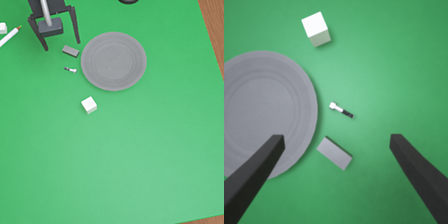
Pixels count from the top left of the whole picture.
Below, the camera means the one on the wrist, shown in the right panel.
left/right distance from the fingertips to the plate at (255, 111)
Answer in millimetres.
left by 138
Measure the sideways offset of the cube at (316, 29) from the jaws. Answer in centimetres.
left by 3.1
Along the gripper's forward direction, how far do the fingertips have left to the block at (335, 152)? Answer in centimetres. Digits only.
6.9
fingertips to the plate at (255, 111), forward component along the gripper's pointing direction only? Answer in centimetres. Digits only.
11.9
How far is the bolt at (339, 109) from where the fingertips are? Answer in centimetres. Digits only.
9.9
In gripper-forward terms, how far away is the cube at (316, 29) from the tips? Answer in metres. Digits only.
0.130
